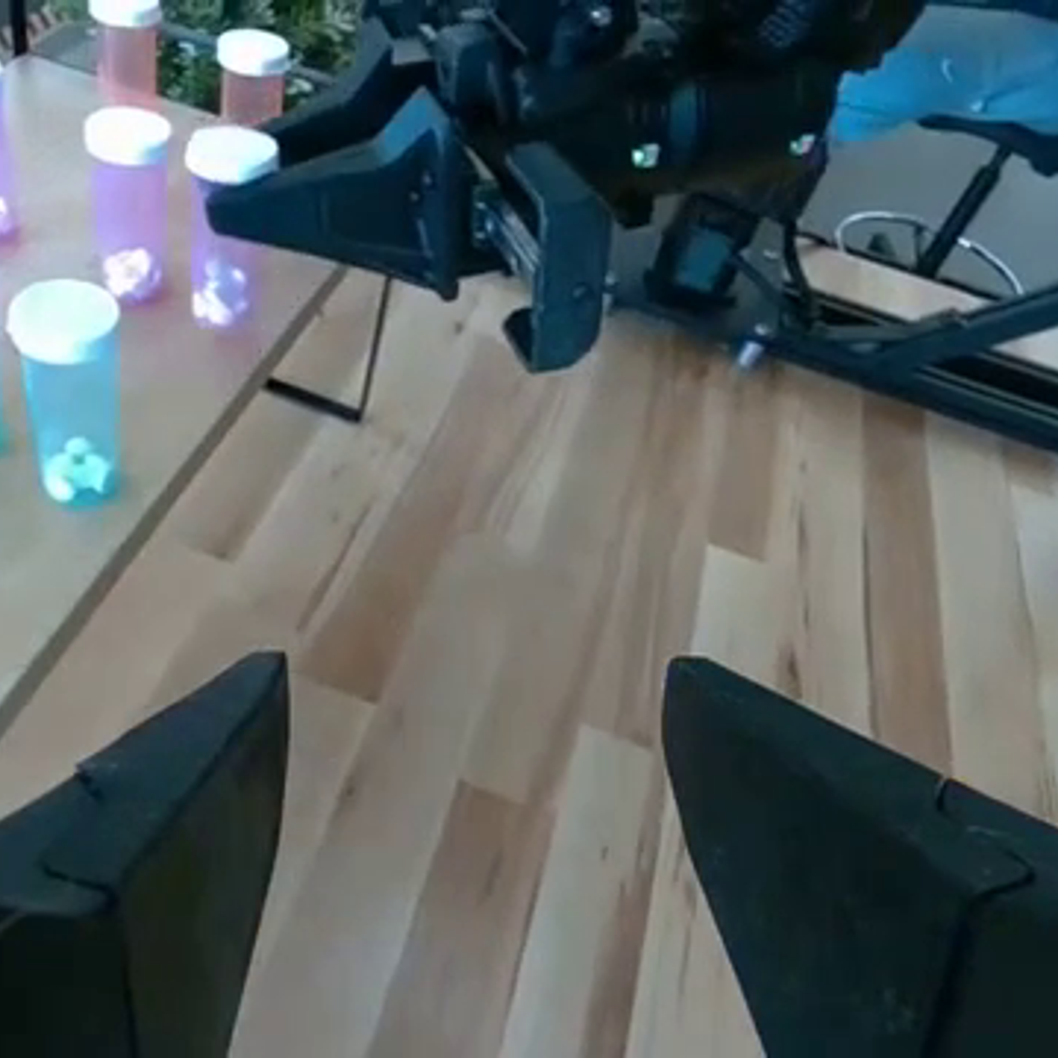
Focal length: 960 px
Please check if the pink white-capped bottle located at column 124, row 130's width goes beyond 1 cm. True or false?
true
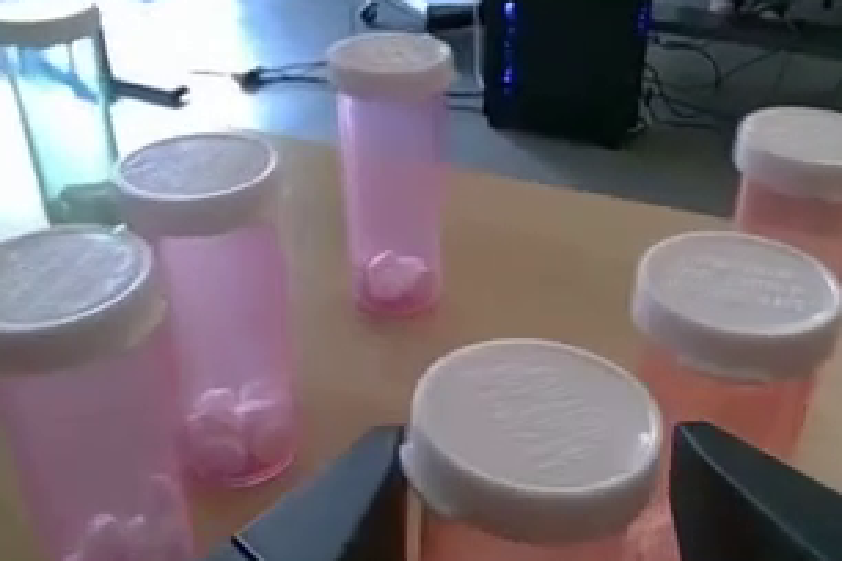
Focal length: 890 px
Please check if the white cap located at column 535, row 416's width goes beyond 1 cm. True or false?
true
